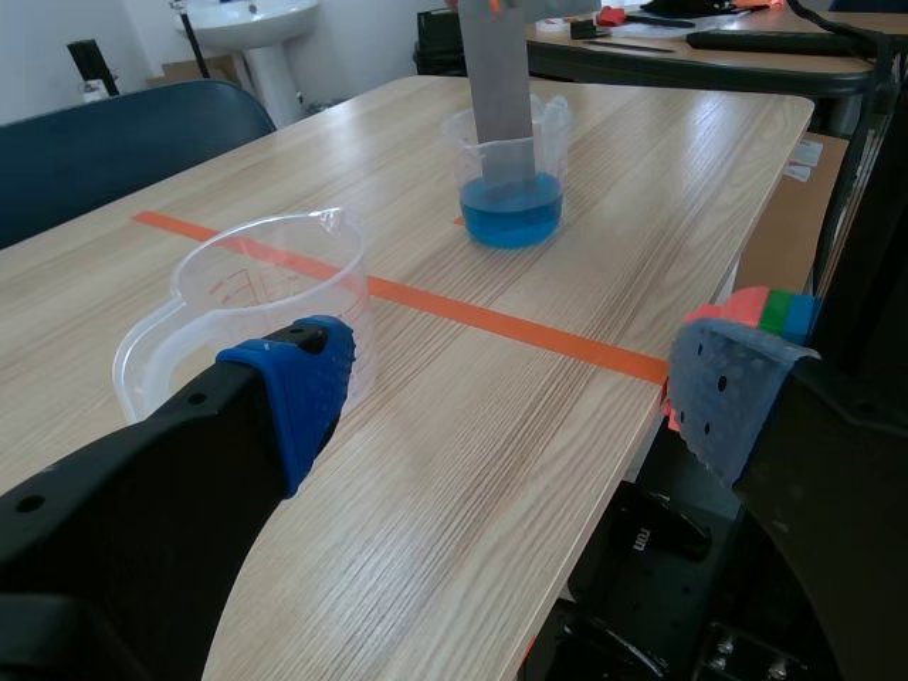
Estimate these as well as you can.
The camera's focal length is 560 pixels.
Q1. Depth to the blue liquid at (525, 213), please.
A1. around 15.8 inches

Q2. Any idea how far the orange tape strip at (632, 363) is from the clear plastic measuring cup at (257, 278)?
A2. around 8.3 inches

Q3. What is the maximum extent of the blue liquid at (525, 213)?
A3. around 2.9 inches

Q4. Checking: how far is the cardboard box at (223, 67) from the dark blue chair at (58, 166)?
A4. around 82.7 inches

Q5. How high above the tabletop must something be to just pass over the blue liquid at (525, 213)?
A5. around 2.0 inches

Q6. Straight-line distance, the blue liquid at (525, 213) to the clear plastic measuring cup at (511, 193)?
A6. around 0.8 inches

